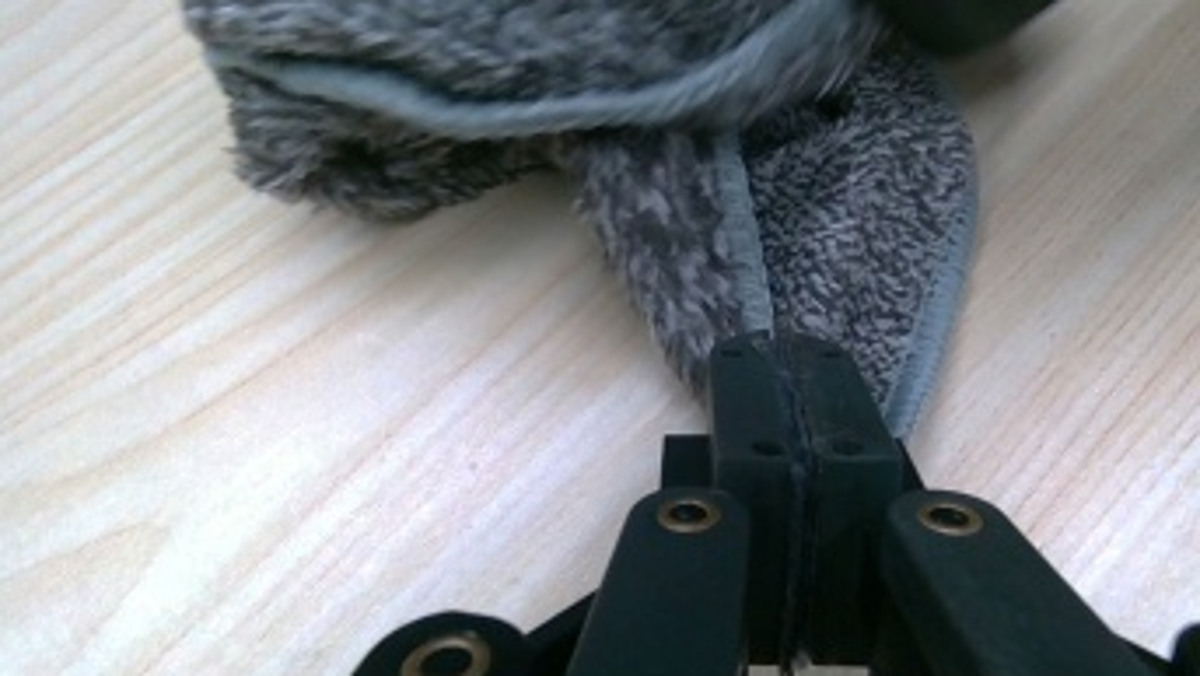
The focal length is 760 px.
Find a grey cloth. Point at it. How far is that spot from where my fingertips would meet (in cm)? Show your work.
Where the fingertips would meet: at (775, 411), depth ≈ 11.4 cm
Grey cloth: at (669, 68), depth ≈ 11.2 cm
Forward = object depth − fingertip depth = 11.2 − 11.4 = -0.2 cm
Right of the fingertips ≈ -1.6 cm
Down from the fingertips ≈ -5.1 cm
Distance = √(forward² + right² + down²) = √((-0.2)² + (-1.6)² + (-5.1)²) = 5.3 cm
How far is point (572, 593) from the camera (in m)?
0.107
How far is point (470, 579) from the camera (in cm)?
10.9
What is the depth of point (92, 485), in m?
0.118
